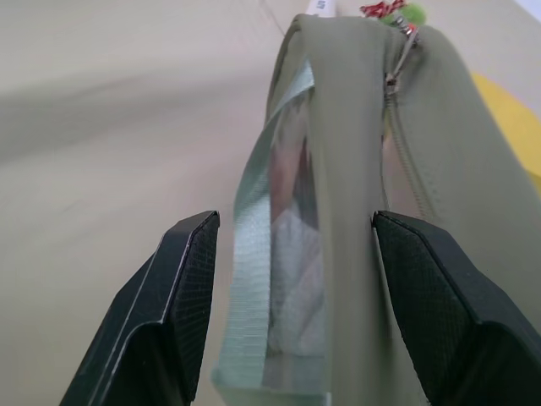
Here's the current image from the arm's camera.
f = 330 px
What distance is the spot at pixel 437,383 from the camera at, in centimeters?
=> 6.6
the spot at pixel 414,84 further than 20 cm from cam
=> No.
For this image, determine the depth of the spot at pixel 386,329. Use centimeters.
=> 9.0
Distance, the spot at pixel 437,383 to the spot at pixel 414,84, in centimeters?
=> 10.1
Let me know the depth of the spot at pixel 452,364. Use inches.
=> 2.5
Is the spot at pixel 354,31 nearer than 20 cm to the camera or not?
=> Yes.
